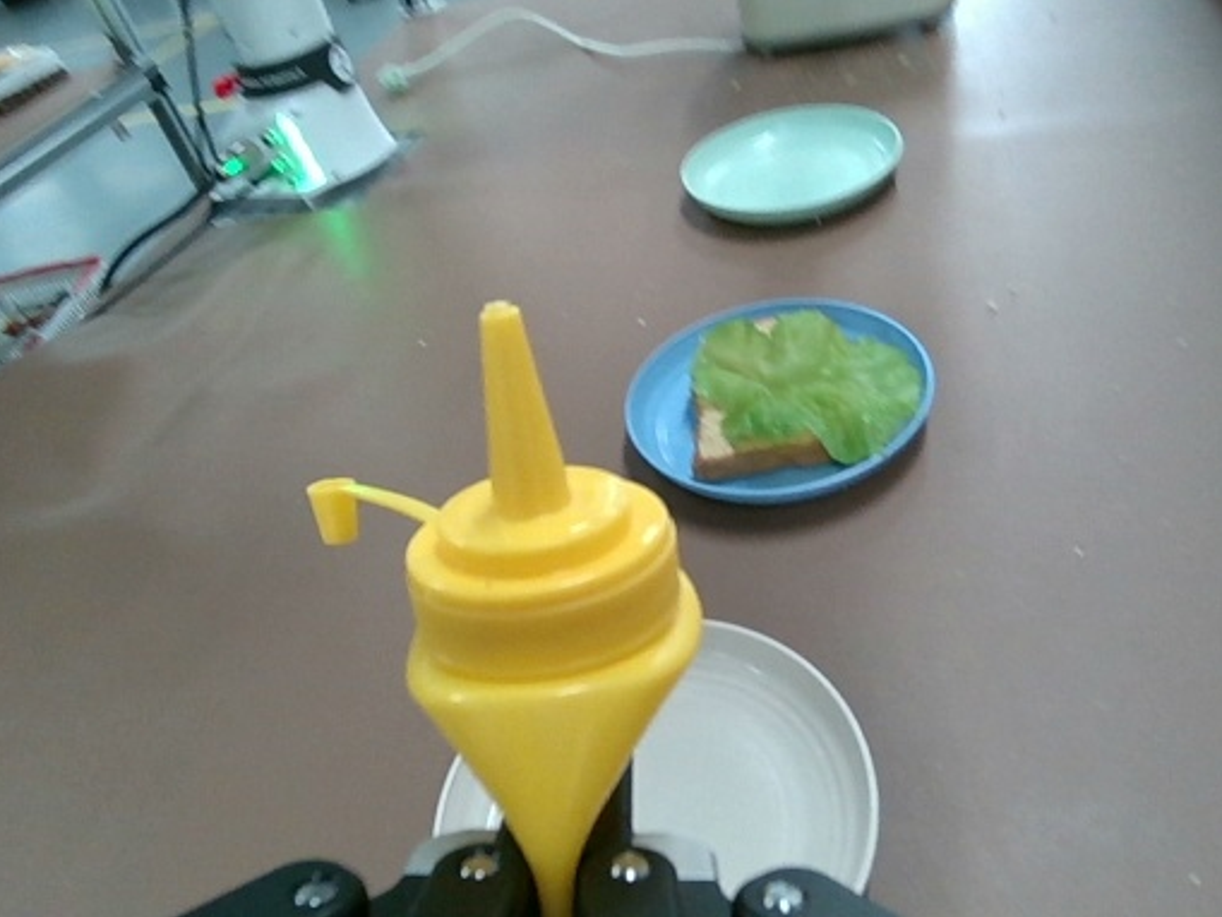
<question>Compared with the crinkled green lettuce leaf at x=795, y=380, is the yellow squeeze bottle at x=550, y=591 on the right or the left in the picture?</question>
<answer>left</answer>
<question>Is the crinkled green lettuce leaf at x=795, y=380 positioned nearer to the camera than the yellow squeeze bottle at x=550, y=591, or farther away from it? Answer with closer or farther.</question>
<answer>farther</answer>
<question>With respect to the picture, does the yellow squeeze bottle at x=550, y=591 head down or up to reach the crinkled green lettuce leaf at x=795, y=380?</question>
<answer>up</answer>
